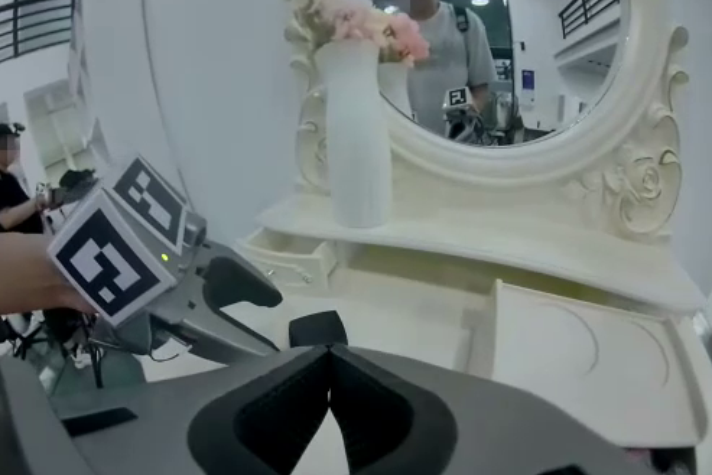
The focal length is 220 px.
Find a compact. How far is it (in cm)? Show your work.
Pixel: (317, 328)
Edges: (289, 329), (344, 329)
Span in pixels = 344 - 289 = 55 px
True span ≈ 6.6 cm
Depth = focal length * true span / span in pixels = 220 * 6.6 / 55 = 26.4 cm
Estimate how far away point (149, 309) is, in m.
0.109
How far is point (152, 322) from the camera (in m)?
0.115
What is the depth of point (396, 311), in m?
0.280
